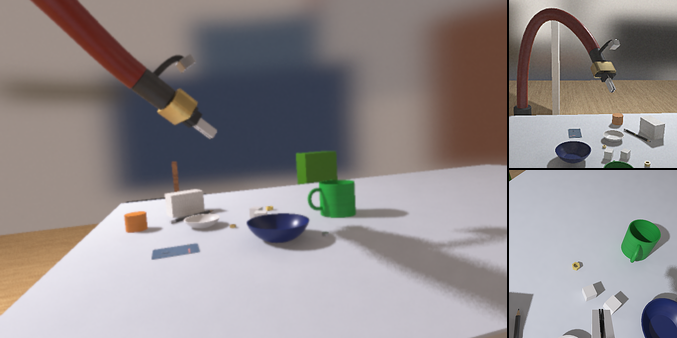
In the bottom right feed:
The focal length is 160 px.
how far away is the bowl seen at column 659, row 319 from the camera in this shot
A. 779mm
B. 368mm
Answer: B
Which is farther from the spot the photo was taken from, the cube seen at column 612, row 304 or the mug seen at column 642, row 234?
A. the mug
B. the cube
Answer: A
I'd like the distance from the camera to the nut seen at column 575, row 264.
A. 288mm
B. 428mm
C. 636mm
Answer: B
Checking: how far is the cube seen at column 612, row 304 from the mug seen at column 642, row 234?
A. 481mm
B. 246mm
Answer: B
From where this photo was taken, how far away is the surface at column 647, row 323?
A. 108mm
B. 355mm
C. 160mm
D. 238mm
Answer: B
